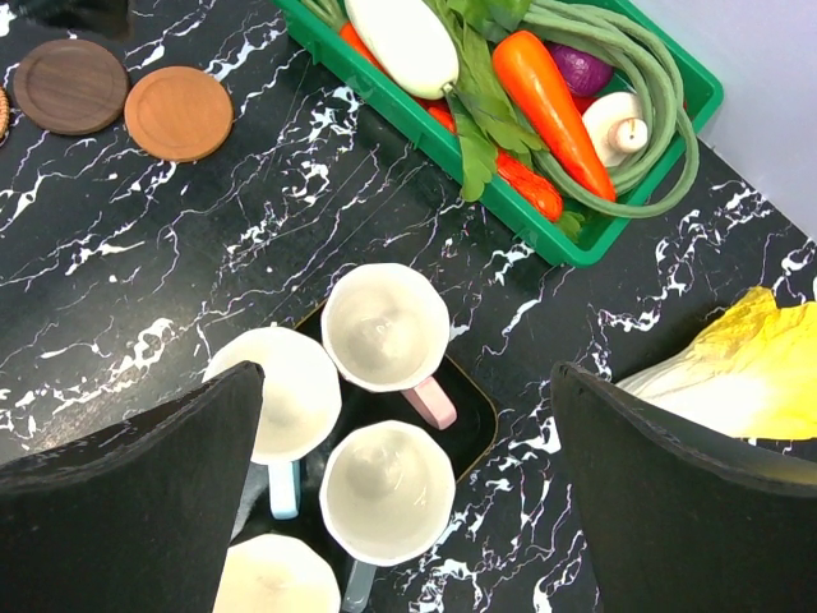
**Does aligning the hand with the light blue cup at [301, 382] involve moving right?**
No

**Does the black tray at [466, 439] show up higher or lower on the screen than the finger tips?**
Lower

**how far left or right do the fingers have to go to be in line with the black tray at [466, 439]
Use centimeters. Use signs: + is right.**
4.7

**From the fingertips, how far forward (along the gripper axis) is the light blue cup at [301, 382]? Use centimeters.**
8.5

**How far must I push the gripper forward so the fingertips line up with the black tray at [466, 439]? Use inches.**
4.3

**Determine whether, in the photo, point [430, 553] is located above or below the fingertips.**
Below

